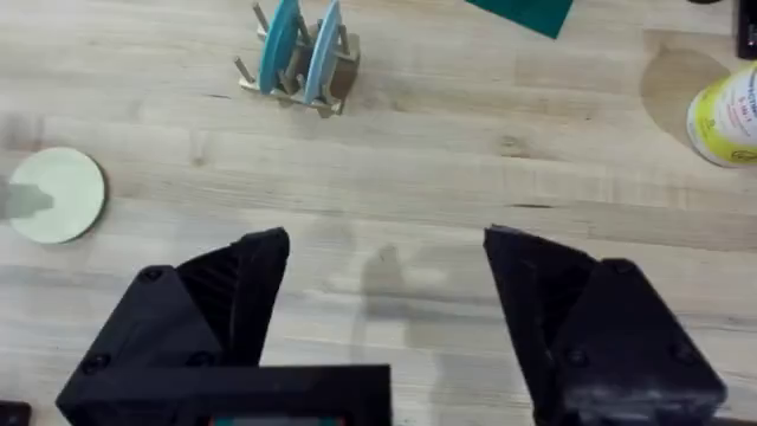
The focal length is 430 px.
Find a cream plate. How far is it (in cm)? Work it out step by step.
Pixel: (53, 195)
Edges: (10, 195), (108, 195)
Apparent size = 108 - 10 = 98 px
Real size ~ 11.9 cm
Distance from the camera = focal length * real size / apparent size = 430 * 11.9 / 98 = 52.2 cm
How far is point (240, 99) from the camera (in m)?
0.534
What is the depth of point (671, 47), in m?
0.539
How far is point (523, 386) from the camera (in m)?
0.486
